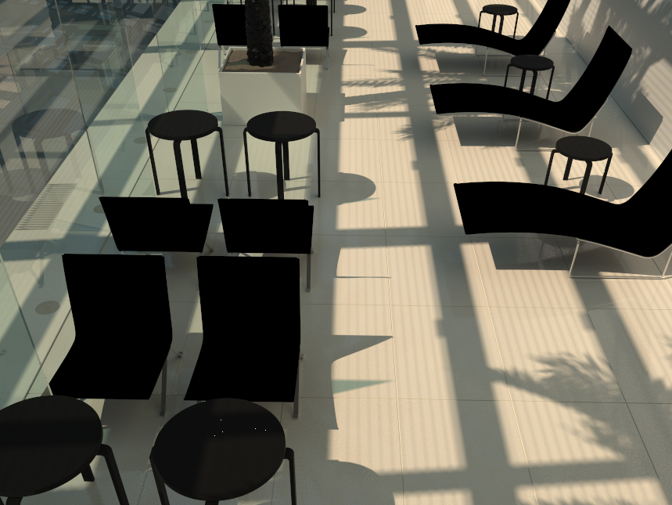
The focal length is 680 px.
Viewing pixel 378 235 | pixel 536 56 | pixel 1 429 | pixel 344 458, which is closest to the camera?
pixel 1 429

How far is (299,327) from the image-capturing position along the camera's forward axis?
4901 mm

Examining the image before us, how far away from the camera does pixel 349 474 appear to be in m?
4.21

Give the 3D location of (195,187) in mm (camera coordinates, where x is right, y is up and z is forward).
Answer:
(-1507, 681, 7555)

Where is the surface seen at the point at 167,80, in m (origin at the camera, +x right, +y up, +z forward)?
(-2.09, 2.09, 8.92)

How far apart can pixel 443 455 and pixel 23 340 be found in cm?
267

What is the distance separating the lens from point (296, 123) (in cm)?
702

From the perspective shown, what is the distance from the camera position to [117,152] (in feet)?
20.8

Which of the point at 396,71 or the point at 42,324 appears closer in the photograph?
the point at 42,324

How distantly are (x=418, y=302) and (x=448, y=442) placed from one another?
1.60m

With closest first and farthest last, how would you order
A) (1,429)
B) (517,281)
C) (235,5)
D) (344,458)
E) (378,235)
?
(1,429)
(344,458)
(517,281)
(378,235)
(235,5)

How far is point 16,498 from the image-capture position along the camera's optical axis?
3177mm

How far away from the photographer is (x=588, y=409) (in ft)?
15.5

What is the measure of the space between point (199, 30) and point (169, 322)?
24.3 ft

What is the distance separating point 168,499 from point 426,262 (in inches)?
129

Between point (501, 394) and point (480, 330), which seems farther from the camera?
point (480, 330)

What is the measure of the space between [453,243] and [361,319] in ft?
4.90

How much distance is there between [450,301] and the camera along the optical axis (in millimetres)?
5822

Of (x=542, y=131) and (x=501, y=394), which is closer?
(x=501, y=394)

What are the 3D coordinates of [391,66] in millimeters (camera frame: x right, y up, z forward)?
(842, 2771, 10952)

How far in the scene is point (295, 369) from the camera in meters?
4.62

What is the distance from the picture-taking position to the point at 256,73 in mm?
8642

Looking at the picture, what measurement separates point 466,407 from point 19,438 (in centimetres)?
288
